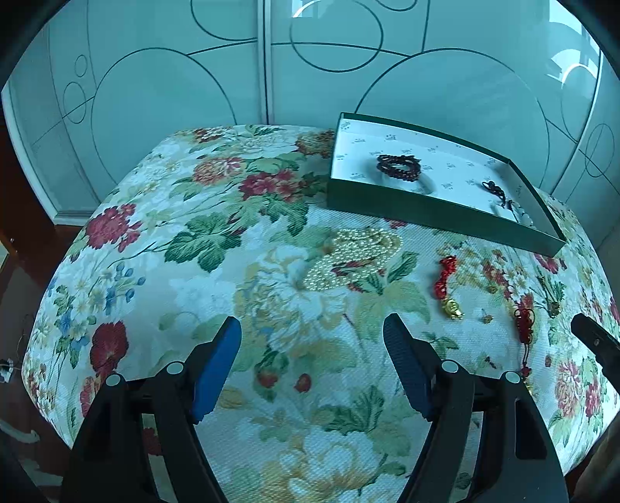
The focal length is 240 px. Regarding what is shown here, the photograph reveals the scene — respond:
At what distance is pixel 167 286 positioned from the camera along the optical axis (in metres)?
0.168

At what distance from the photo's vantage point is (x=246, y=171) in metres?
0.267

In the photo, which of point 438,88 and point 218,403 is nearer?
point 218,403

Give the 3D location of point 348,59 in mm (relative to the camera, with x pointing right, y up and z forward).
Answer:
(59, 331, 287)

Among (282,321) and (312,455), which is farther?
(282,321)

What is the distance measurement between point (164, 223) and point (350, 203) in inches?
7.47

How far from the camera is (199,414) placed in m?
0.060

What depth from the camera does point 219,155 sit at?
0.297 m

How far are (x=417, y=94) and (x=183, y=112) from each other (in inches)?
18.30

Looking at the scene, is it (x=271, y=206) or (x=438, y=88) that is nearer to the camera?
(x=271, y=206)

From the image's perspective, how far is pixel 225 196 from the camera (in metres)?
0.236

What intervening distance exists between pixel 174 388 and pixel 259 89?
0.459m

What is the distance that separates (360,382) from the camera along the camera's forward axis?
13.2cm

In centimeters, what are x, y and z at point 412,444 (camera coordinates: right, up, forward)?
(6.2, -11.6, 10.4)

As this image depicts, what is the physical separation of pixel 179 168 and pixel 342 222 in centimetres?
24.0

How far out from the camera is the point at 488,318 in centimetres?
15.4

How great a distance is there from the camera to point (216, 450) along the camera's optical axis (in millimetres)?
99
